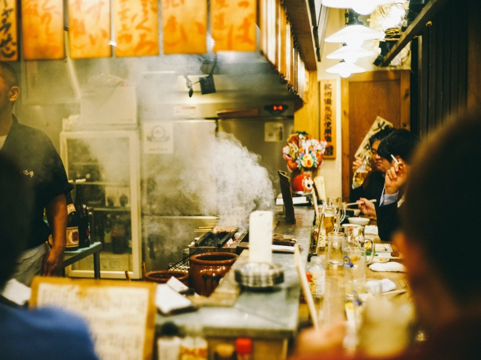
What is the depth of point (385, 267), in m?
3.30
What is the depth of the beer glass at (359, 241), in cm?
353.3
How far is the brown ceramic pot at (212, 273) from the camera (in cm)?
240.6
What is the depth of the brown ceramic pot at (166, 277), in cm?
244.1
